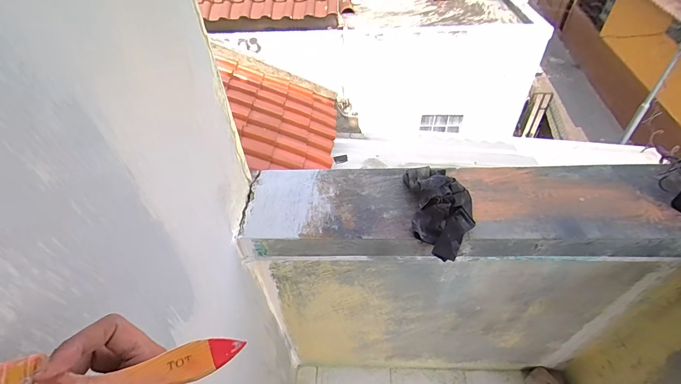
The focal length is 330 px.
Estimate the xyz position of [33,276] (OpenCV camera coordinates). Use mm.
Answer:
(-240, 66, 261)

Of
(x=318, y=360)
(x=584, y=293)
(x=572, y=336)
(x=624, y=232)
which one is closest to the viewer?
(x=624, y=232)

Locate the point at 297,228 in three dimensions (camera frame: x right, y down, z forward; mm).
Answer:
(-93, 80, 726)

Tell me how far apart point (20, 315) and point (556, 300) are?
1240mm

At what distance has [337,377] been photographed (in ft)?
4.493

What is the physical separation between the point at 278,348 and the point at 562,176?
0.978 meters

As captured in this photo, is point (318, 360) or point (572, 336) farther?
point (318, 360)

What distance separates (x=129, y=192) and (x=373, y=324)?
3.018ft

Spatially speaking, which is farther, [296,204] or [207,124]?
[296,204]

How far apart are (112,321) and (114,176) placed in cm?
18.4

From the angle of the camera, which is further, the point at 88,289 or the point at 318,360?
the point at 318,360

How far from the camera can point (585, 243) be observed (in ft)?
2.321

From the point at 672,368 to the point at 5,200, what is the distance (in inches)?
55.31

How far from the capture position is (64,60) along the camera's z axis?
30.9 centimetres

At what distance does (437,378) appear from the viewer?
52.99 inches

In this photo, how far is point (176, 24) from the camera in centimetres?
48.8

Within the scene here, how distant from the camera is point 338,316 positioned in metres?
1.068

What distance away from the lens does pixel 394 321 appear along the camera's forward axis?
108.6 centimetres

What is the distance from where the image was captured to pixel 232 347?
235 mm

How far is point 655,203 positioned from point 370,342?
90.4 cm

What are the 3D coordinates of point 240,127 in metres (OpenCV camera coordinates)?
(-0.805, -0.523, 2.691)

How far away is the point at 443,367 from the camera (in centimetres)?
136.8

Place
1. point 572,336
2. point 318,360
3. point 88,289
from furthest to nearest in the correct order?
point 318,360
point 572,336
point 88,289
